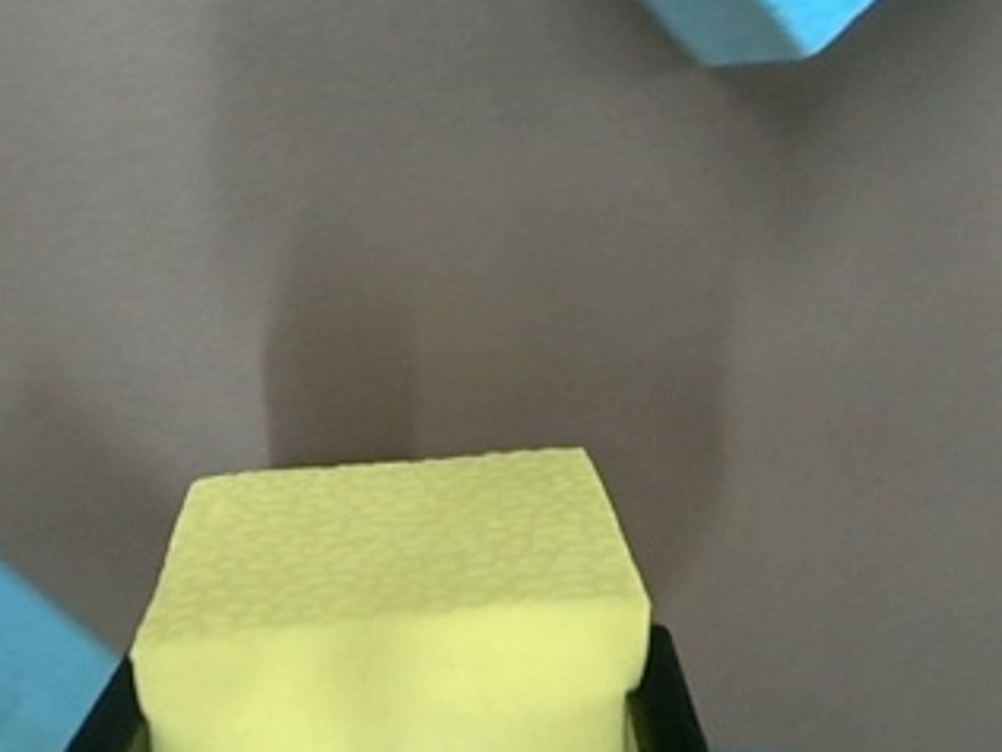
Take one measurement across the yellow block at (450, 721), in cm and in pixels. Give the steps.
Physical size ≈ 5.0 cm
Edge pixels: (150, 721), (623, 721)
Apparent size = 623 - 150 = 473 px
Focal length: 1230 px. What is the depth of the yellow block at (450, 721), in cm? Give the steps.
Distance from the camera = focal length × physical size / apparent size = 1230 × 5.0 / 473 = 13.0 cm
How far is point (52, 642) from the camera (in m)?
0.21
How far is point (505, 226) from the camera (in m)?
0.21
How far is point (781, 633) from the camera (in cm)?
22.1
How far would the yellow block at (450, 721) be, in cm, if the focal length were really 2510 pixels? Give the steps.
Distance from the camera = focal length × physical size / apparent size = 2510 × 5.0 / 473 = 26.5 cm
